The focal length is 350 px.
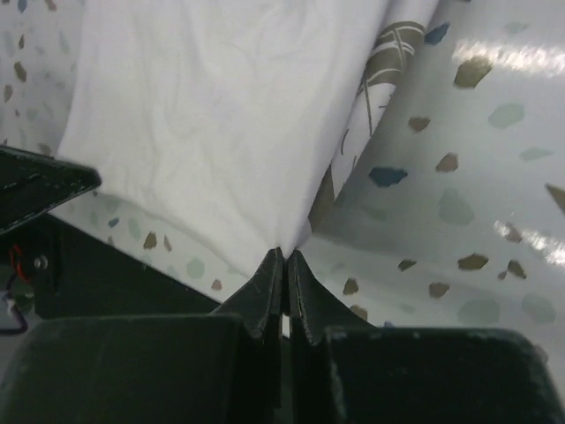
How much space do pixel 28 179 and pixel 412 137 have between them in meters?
0.245

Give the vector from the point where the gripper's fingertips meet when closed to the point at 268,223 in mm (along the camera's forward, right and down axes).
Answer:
(40, -10, -14)

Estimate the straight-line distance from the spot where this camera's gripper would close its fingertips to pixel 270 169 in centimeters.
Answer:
5.9

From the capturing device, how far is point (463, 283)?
0.177 m

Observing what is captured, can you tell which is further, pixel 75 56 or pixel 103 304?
pixel 103 304

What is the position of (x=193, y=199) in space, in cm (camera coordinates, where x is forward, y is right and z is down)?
(21.8, -6.0, -1.1)

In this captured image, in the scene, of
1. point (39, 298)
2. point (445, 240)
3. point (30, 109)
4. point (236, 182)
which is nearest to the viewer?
point (445, 240)

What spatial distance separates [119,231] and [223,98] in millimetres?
169

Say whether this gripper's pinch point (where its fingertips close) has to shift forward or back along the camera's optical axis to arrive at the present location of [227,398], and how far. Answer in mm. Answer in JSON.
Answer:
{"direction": "back", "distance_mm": 115}

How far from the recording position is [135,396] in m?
0.029

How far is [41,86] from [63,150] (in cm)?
9.2

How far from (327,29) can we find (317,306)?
14.0cm

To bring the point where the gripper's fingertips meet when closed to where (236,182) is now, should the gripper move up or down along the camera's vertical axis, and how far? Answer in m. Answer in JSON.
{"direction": "up", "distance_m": 0.038}

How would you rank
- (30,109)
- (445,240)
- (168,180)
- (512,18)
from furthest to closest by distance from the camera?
(30,109) > (168,180) > (445,240) > (512,18)

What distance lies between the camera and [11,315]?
1.358 feet

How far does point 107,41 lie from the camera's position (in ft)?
0.786

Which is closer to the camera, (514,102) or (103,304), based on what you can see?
(514,102)

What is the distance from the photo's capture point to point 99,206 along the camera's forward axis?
0.308 m

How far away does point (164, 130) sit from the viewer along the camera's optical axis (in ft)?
0.741

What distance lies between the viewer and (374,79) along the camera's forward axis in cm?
15.4

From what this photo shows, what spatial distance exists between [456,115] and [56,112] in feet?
1.071

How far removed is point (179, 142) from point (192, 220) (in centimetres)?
5.0

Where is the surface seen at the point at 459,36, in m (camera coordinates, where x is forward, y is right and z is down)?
(0.156, 0.077, -0.082)

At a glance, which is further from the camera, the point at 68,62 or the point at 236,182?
the point at 68,62

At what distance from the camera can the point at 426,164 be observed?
0.174 metres

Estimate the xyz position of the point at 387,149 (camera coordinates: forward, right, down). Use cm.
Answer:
(18.1, 5.1, -3.5)

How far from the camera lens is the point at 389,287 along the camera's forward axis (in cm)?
19.6
